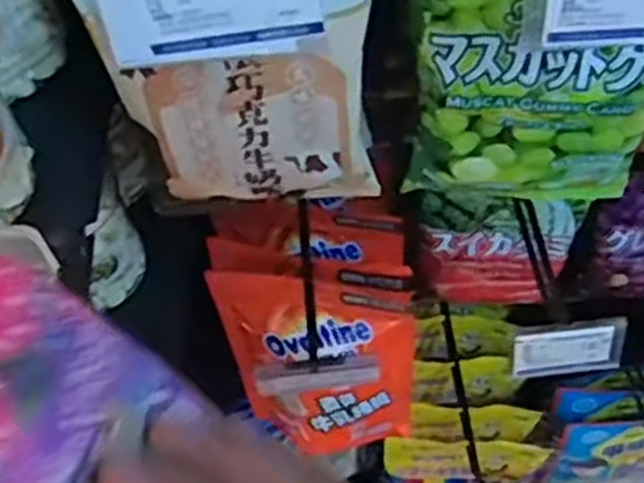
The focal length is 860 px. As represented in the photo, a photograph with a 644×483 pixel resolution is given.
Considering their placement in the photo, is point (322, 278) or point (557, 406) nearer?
point (322, 278)

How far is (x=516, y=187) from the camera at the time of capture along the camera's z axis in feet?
1.643

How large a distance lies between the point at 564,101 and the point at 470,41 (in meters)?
0.061

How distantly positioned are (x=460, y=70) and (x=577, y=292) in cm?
44.7

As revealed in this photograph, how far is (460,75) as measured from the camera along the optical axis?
1.428ft

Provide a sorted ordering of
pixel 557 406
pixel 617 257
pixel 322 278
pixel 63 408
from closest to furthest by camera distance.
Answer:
pixel 63 408
pixel 322 278
pixel 617 257
pixel 557 406

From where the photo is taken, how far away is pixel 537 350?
1.783 ft

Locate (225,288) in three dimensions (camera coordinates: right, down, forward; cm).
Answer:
(-7.1, 3.6, 66.3)

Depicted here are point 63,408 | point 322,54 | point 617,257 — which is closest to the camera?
point 63,408

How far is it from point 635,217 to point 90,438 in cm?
57.1

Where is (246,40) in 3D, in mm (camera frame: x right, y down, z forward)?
(-27, -73, 324)

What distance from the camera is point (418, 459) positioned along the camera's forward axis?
865 mm

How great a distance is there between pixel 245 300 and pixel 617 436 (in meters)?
0.438

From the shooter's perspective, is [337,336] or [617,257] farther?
[617,257]

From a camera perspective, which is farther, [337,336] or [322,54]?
[337,336]

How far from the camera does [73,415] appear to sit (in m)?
0.273

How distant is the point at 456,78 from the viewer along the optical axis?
0.437 meters

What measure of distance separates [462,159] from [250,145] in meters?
0.117

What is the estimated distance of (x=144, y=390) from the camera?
0.987 feet

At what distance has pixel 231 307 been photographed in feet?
2.215

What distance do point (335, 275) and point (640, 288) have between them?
12.89 inches

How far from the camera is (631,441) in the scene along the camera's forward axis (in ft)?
2.867

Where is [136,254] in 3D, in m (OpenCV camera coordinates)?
(-0.132, 0.010, 0.643)
